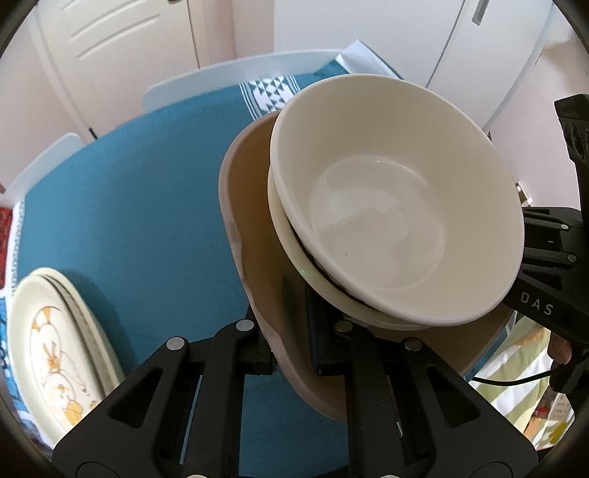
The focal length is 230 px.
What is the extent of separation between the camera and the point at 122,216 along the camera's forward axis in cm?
18.5

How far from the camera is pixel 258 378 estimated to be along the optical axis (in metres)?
0.14

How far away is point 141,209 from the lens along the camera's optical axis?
0.624 feet

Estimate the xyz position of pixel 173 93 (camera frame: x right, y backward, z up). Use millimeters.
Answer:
(-163, -231, 189)

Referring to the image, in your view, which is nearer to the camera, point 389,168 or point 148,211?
point 389,168

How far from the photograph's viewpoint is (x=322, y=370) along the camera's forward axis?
0.07m

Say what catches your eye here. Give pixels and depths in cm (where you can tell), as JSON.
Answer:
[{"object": "beige tray-like dish", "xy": [253, 235]}, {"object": "teal cloth", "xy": [140, 206], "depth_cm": 19.1}]

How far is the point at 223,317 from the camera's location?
154 mm

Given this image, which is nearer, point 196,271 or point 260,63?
point 196,271

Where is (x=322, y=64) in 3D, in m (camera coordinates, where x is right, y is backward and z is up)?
(0.043, -0.277, 0.260)

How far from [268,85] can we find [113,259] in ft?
0.95

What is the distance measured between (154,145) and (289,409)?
0.30 meters

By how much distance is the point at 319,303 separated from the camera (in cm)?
8.8

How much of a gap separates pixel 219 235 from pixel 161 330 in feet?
0.31

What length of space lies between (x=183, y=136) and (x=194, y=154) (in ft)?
0.12

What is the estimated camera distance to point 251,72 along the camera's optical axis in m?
0.25

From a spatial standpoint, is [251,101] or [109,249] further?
[251,101]

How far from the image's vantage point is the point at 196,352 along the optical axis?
2.68 inches
